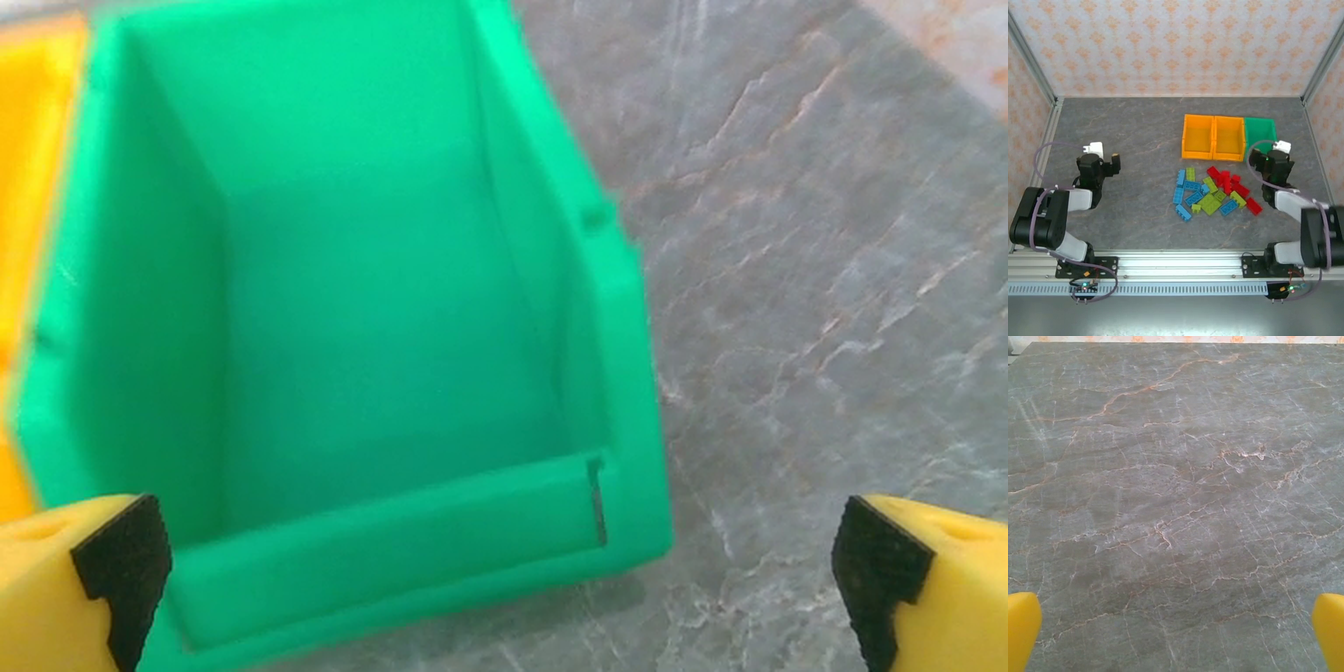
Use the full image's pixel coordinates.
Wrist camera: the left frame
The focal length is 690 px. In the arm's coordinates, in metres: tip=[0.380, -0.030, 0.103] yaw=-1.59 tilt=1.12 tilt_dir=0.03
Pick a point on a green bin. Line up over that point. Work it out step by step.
Green bin: pixel (534, 191)
Spot straight below the gripper: (537, 648)
Offset right in the picture ~ 0.005 m
Offset up in the picture ~ 0.090 m
Picture right, in the arm's axes = (cos(yaw), sin(yaw)) = (cos(-1.59), sin(-1.59)) = (-0.019, -1.000)
Picture up, in the arm's axes = (-sin(yaw), cos(yaw)) = (1.000, -0.019)
Move = offset right * picture right + offset up * picture up = 0.005 * (-0.019, -1.000) + 0.090 * (1.000, -0.019) = (0.090, -0.007) m
Goal = tip + move = (0.380, -0.030) + (0.090, -0.007) = (0.470, -0.037) m
Distance to move = sqrt(0.090**2 + (-0.007)**2) = 0.090 m
Lined up before the move (within 0.02 m)? 0.090 >= 0.02, so no
